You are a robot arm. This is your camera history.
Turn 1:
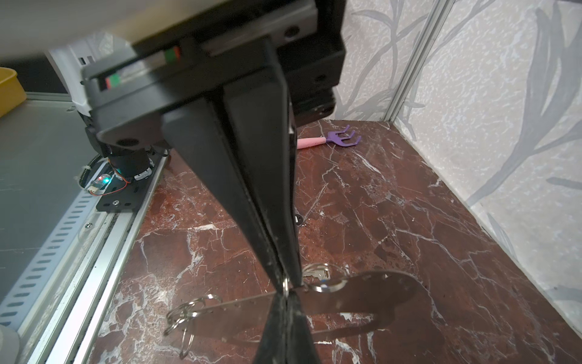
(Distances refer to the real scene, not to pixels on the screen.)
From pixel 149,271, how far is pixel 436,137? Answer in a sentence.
Taking depth into account, pixel 149,271 and pixel 436,137 are 30.3 inches apart.
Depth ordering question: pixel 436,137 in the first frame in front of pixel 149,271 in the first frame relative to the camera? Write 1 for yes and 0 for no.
0
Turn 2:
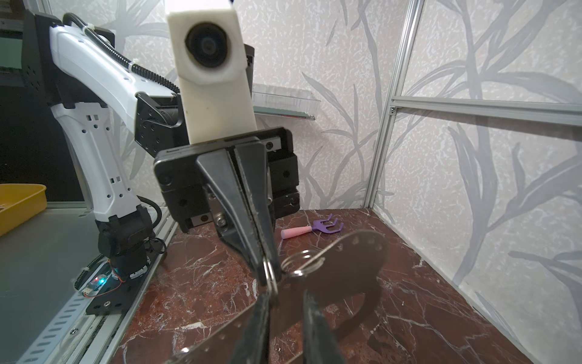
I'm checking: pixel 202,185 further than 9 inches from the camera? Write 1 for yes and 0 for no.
0
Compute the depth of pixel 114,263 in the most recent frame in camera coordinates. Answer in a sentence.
The depth of pixel 114,263 in the most recent frame is 16.6 inches.
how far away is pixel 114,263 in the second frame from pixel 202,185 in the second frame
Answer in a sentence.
The distance separating pixel 202,185 in the second frame and pixel 114,263 in the second frame is roughly 17.2 inches.
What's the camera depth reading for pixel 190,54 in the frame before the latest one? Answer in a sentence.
The depth of pixel 190,54 in the frame before the latest one is 2.8 inches.
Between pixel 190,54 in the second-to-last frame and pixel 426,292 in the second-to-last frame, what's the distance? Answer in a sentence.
distance from pixel 190,54 in the second-to-last frame to pixel 426,292 in the second-to-last frame is roughly 17.3 inches
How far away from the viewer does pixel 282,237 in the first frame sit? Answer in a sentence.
Pixel 282,237 in the first frame has a depth from the camera of 3.2 inches.
